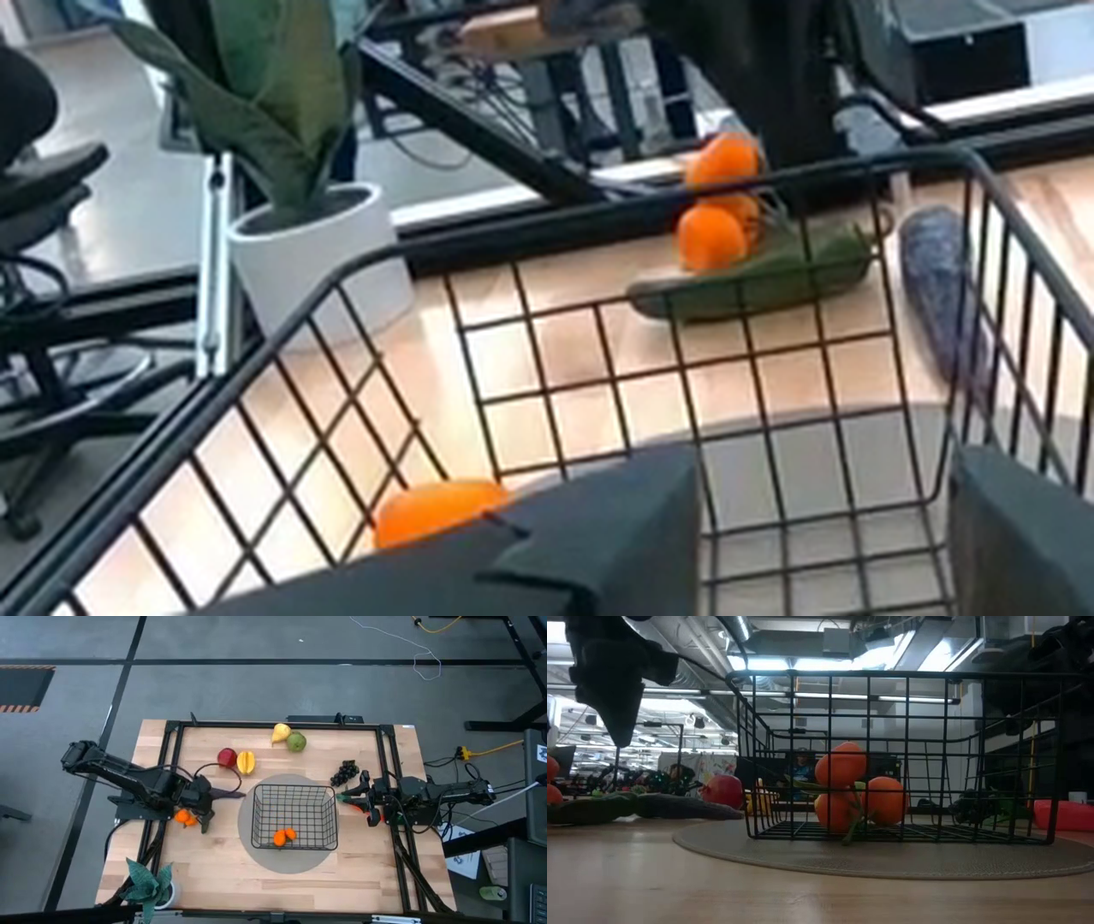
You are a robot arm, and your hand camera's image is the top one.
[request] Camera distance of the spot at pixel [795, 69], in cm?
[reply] 57.2
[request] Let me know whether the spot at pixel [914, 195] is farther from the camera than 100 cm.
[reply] no
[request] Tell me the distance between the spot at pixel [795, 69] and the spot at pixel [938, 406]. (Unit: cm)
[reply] 19.8
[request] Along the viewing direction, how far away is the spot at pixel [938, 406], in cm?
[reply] 46.2
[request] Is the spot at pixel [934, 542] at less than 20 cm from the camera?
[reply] no
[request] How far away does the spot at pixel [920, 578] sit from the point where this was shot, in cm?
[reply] 37.5
